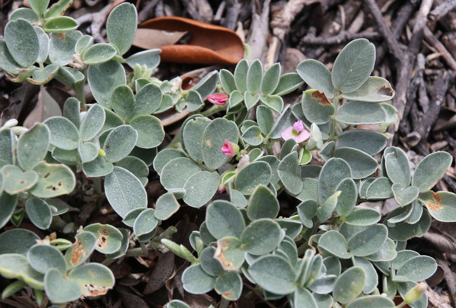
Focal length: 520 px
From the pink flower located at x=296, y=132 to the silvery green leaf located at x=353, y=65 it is 37 mm.
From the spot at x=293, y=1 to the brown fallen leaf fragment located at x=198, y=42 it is 66 mm.
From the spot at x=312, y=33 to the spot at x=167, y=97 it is 120 mm.
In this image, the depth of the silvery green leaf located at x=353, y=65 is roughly 223 mm.
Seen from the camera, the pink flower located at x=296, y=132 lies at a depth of 224 mm.
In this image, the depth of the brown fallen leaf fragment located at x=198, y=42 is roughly 297 mm.
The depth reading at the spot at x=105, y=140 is 213 mm.
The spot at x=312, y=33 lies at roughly 316 mm from the camera.
